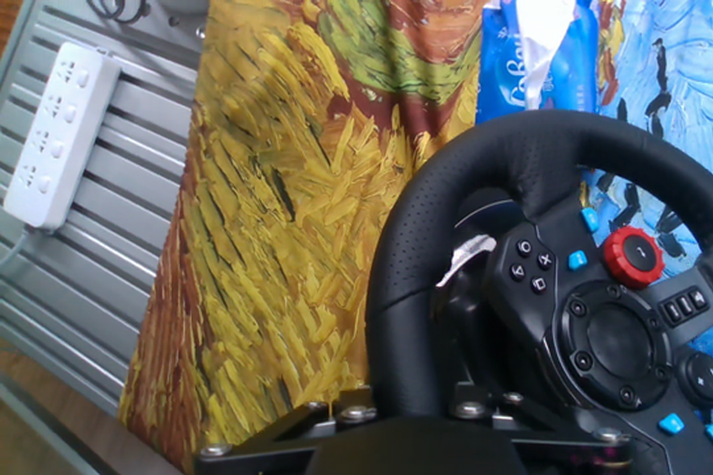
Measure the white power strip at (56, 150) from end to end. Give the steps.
Physical span ≈ 19.8 cm
Opposite edges: (29, 225), (94, 50)
Span in the image = √((94 - 29)² + (225 - 50)²) = 187 px
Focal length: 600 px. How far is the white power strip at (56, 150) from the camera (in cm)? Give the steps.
Distance = focal length × physical span / span in the image = 600 × 19.8 / 187 = 63.5 cm
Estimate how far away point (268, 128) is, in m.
0.573
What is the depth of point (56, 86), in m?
0.641
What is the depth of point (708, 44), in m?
0.445
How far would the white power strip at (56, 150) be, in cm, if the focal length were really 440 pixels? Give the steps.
Distance = focal length × physical span / span in the image = 440 × 19.8 / 187 = 46.6 cm
